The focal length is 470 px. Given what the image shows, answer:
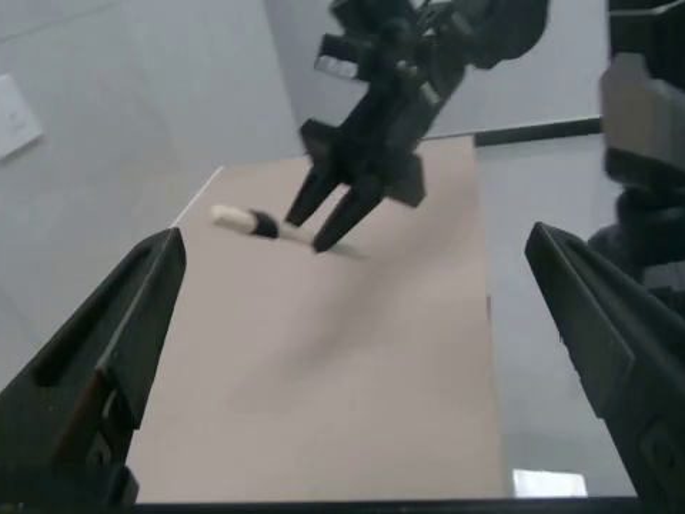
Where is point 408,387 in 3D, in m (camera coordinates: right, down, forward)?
(0.068, 0.135, 0.480)

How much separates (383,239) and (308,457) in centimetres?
38.2

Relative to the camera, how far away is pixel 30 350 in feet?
1.924

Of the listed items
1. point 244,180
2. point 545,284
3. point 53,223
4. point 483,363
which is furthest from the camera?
point 244,180

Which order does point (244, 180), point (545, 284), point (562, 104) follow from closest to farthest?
point (545, 284) → point (244, 180) → point (562, 104)

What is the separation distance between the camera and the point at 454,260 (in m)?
0.654

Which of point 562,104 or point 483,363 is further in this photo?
point 562,104

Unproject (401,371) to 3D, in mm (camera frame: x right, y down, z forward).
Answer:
(63, 124, 500)

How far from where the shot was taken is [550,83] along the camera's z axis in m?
2.271

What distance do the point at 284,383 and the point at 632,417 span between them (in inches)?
18.06

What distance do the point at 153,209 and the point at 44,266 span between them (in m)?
0.275

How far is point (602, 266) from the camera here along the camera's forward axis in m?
0.107

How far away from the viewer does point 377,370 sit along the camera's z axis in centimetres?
50.8

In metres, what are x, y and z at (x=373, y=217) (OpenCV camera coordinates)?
(0.051, -0.066, 0.794)

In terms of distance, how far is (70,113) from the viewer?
0.681m

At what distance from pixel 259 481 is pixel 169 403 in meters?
0.166

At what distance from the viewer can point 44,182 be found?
24.66 inches

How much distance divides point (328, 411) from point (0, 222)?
0.468 m

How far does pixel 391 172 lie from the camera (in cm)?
38.6

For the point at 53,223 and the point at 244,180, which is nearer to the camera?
the point at 53,223

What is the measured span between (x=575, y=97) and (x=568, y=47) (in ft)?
0.813

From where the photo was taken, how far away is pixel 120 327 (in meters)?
0.088

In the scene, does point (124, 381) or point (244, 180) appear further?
point (244, 180)
